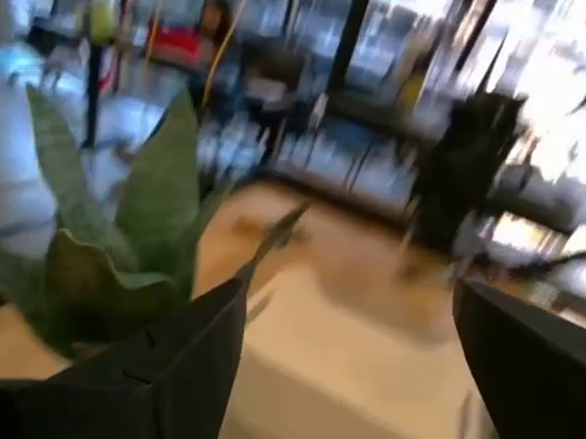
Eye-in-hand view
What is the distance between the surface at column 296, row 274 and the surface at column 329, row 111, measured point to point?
803 millimeters

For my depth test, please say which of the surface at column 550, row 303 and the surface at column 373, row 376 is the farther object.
The surface at column 550, row 303

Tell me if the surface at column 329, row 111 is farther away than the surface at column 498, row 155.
Yes

